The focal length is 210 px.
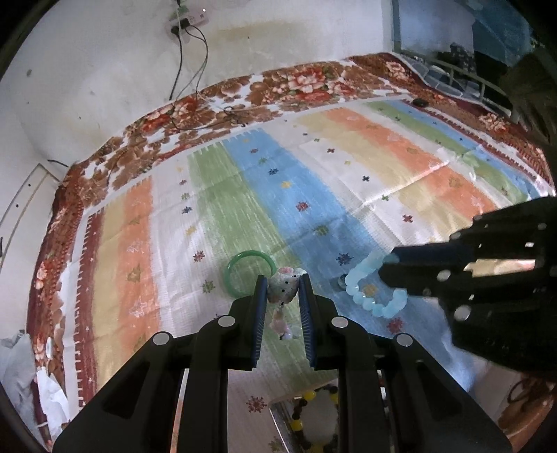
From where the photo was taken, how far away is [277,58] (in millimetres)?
795

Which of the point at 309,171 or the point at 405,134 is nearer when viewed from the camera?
the point at 309,171

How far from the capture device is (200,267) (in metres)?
0.313

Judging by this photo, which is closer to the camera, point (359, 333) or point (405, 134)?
point (359, 333)

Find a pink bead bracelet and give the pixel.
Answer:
(283, 289)

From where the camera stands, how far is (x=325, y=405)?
0.173 metres

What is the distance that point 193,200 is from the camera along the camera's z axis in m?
0.415

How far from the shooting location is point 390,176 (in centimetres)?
38.5

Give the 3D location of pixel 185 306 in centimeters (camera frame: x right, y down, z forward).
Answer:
(-13.9, 11.0, 27.3)

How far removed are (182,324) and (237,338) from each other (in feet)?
0.779

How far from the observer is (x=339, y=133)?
19.95 inches

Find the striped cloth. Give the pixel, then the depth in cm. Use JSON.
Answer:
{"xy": [243, 216], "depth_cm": 36.6}

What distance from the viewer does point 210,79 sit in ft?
2.509

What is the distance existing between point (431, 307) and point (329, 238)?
18.2 centimetres

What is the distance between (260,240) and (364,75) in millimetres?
1003

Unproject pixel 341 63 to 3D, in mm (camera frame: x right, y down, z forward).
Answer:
(289, -810, 777)

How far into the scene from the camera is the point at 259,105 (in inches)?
28.18

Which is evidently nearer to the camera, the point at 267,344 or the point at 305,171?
the point at 267,344

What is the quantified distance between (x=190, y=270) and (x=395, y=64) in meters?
1.309
